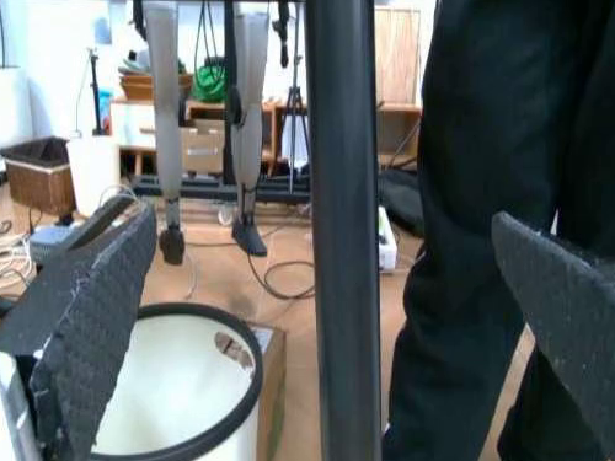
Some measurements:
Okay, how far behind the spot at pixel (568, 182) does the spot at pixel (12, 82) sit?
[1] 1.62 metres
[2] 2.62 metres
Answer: [1]
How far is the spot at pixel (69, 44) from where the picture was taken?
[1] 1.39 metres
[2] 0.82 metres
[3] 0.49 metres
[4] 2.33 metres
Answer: [4]
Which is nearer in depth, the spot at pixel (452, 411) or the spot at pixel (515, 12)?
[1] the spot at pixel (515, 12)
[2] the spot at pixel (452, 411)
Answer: [1]
